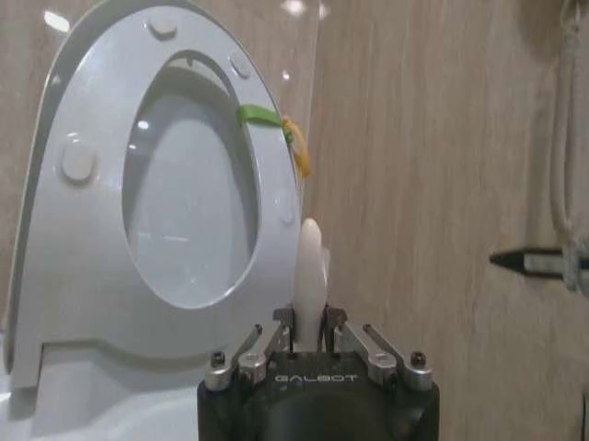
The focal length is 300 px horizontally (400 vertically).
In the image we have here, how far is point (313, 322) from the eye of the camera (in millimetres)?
181

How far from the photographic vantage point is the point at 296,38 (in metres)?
1.03

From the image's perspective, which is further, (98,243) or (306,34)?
(306,34)

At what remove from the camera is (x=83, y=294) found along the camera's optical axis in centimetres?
35.2

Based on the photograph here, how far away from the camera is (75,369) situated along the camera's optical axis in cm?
36.7

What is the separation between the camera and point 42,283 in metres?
0.33

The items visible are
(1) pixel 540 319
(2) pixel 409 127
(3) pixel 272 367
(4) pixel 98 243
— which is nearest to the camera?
(3) pixel 272 367

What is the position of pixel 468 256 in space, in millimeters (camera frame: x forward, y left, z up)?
(601, -345, -48)

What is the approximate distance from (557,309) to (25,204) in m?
0.75

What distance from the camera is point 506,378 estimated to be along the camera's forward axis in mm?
531

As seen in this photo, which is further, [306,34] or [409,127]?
[306,34]

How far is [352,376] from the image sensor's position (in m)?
0.13

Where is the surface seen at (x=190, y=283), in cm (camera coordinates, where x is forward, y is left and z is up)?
(48.2, 17.2, -7.0)

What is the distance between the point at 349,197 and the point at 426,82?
29.9 cm

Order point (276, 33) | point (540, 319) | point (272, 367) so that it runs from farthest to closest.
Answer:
point (276, 33), point (540, 319), point (272, 367)

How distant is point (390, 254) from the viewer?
2.449ft

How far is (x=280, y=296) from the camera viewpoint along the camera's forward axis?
49.8 centimetres

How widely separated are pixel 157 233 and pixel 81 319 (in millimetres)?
140

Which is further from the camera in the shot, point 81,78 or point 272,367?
point 81,78

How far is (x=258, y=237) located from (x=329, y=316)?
31.4 cm

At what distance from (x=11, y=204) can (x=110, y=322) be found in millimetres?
408

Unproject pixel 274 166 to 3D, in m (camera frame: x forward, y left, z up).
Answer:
(0.527, 0.041, 0.077)

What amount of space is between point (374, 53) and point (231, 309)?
70.1 cm
